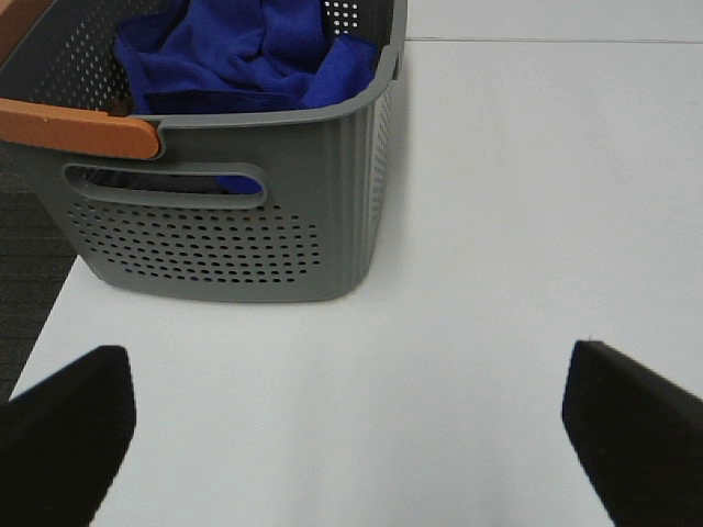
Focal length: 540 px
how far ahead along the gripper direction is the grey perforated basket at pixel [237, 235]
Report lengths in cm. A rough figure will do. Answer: 23
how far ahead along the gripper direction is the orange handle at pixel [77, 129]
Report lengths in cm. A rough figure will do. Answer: 19
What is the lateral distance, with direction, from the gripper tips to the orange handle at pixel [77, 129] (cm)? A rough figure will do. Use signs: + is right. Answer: -14
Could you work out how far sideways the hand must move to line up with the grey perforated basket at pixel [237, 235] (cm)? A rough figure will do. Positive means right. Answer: -7
